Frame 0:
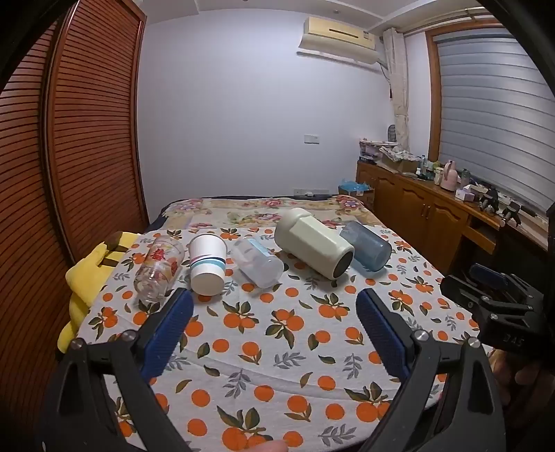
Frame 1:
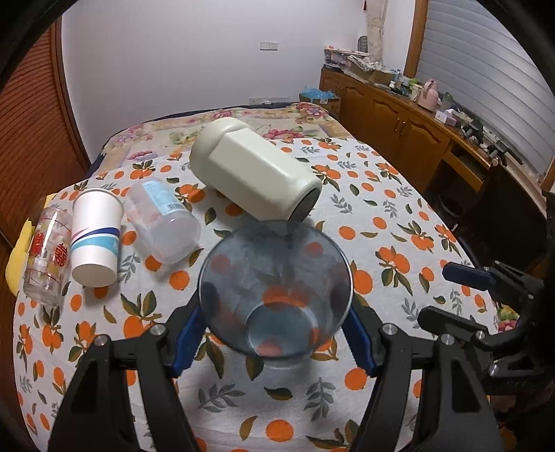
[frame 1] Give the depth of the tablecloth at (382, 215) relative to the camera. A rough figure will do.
1 ft
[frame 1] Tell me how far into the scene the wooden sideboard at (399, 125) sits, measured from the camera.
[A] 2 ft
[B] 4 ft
B
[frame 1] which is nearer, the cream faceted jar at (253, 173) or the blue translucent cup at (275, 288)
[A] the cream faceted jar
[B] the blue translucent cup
B
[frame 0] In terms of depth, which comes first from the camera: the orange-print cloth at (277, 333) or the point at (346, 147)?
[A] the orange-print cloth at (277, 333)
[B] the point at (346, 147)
A
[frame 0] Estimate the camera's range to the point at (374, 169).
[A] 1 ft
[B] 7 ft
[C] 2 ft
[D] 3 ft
B
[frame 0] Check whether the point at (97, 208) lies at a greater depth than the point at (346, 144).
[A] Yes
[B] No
B
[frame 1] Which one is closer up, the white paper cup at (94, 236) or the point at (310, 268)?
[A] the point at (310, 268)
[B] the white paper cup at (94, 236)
A
